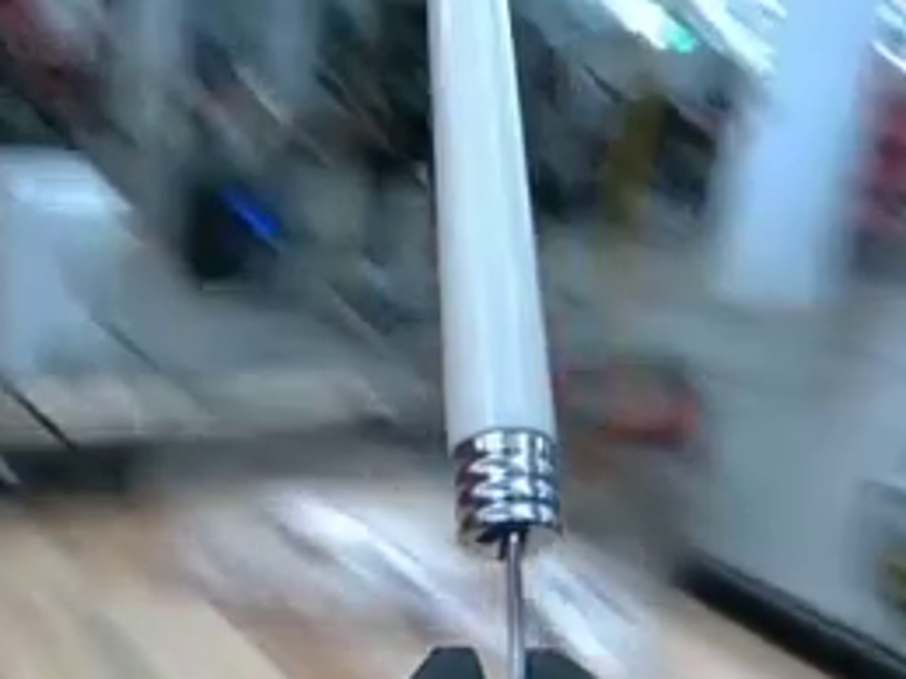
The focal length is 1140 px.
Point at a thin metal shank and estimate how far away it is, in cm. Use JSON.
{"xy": [505, 460], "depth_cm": 10.6}
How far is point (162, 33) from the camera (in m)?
4.25
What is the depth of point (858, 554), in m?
2.94
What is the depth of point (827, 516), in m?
3.20
